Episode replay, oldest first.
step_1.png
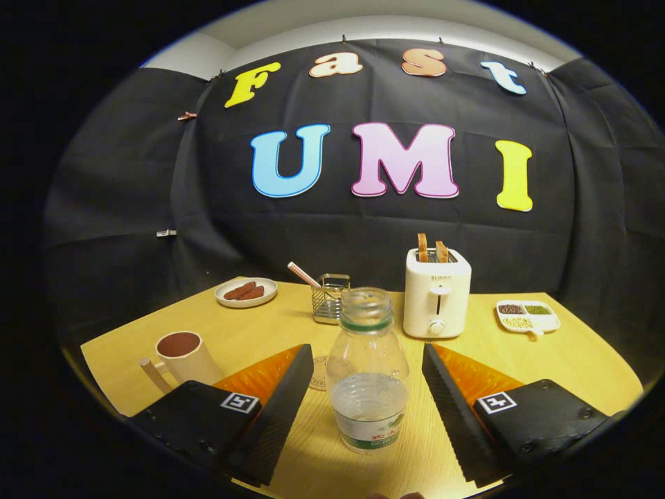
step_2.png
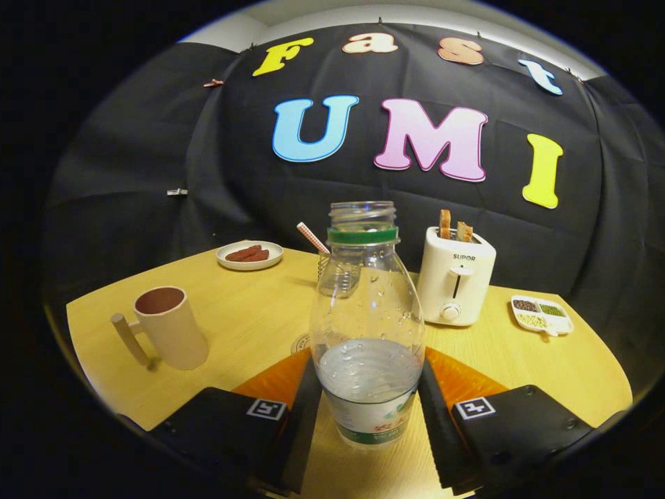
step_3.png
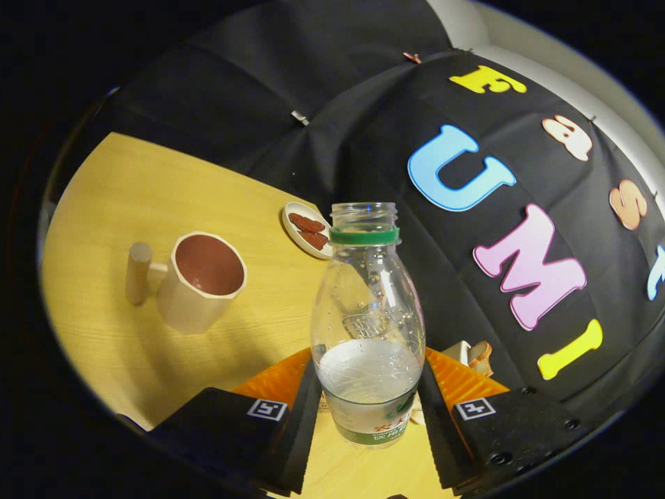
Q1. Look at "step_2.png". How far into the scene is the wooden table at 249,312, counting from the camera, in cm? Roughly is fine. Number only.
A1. 40

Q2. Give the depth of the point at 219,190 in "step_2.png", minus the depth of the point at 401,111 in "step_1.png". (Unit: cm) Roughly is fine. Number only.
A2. 37

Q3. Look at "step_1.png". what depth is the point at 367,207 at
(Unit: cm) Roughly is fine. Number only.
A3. 73

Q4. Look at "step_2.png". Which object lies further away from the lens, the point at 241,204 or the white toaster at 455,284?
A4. point at 241,204

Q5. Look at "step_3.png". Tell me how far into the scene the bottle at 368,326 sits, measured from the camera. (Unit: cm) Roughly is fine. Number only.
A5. 9

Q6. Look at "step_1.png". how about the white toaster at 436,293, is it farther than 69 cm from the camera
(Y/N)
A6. N

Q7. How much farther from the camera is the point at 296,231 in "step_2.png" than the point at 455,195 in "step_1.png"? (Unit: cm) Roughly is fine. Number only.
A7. 20

